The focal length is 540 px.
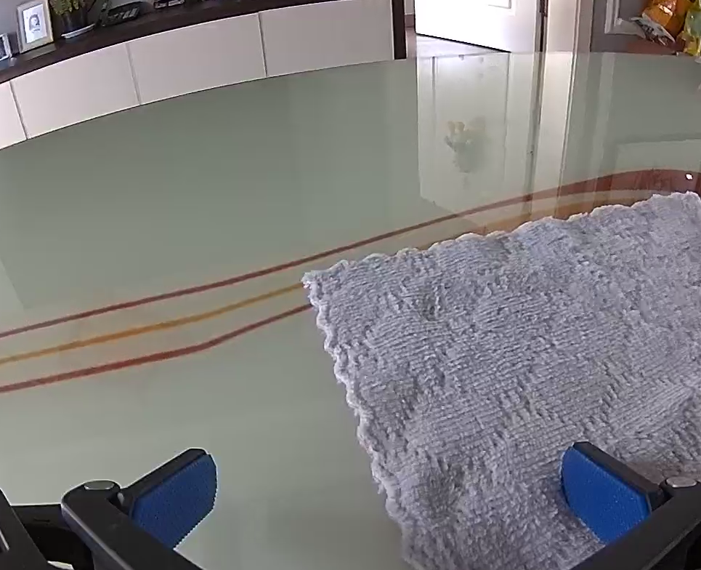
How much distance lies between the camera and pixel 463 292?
214 millimetres

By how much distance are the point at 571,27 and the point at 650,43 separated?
0.353m

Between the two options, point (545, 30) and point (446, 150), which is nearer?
point (446, 150)

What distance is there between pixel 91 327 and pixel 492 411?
0.560 feet

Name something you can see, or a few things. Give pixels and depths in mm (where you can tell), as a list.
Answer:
- pale grey-blue terry towel [565, 344]: 185 mm
- glass table [165, 214]
- white sideboard [129, 70]: 1378 mm

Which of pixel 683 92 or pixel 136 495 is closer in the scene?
pixel 136 495

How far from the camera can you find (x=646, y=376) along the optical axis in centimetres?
16.7

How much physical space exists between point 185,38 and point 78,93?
1.150 ft

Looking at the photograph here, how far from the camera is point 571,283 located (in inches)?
8.31

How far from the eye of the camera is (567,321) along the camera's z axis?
19.4 centimetres

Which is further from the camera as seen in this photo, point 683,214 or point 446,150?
point 446,150

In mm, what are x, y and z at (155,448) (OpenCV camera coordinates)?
(-65, 53, 167)

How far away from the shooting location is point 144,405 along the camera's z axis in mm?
183

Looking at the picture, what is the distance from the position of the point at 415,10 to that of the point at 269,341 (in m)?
2.943

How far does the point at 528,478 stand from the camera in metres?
0.144

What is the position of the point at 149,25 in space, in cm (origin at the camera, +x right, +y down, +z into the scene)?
(-57.4, -73.8, 134.3)

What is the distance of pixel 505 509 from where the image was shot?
0.136m

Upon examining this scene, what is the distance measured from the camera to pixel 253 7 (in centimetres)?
137.4
